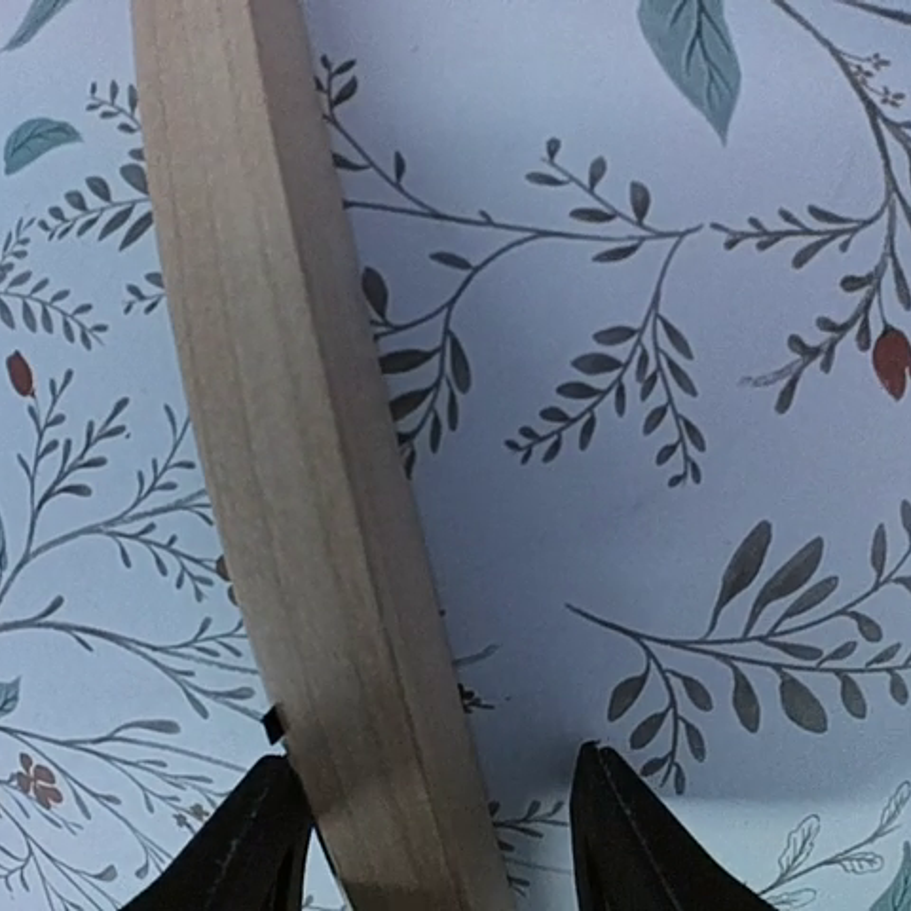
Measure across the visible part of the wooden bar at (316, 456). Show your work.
True size ~ 2.6 cm
Opposite edges: (210, 481), (393, 438)
Size in pixels = sqrt((393 - 210)**2 + (481 - 438)**2) = 188 px
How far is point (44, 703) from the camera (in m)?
0.118
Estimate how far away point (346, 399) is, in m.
0.080
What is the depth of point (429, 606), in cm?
9.3
